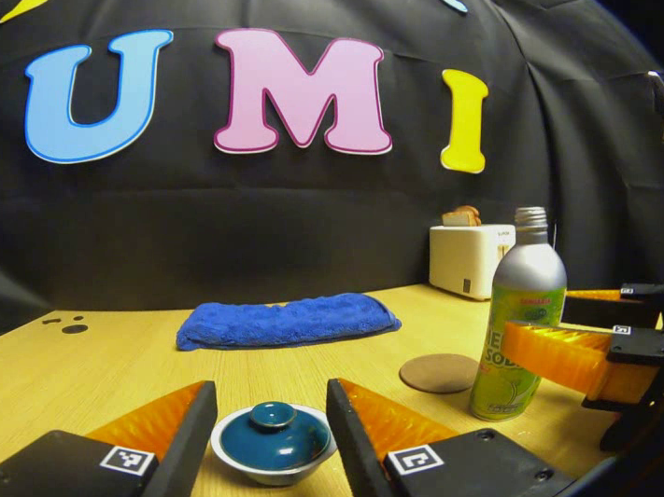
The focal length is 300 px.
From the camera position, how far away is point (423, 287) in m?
0.658

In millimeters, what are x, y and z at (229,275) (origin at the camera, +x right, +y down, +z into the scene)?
(-191, 58, 534)

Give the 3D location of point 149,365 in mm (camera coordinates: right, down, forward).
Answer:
(-212, 165, 285)

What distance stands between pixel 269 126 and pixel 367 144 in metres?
0.194

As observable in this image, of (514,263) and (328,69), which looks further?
(328,69)

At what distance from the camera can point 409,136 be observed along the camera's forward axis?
589 mm

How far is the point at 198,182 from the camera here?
0.476 m

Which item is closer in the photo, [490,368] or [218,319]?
[490,368]

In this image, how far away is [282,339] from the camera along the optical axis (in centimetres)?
36.0

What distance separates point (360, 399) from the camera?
12.2 cm

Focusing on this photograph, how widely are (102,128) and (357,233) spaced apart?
548 mm

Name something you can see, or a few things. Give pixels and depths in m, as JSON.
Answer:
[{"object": "teal lid", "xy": [273, 435], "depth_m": 0.129}, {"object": "table", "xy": [93, 372], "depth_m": 0.241}, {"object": "bottle", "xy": [517, 310], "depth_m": 0.175}, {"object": "folded blue towel", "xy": [287, 320], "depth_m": 0.408}, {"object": "round brown coaster", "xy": [438, 372], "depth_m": 0.279}]

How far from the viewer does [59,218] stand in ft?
1.279

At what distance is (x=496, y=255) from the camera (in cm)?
52.8

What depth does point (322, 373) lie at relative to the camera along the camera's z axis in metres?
0.296

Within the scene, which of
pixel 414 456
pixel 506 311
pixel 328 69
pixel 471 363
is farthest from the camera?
pixel 328 69

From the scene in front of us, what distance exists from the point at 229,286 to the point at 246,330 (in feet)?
0.640

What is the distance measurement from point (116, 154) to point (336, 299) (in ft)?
1.620
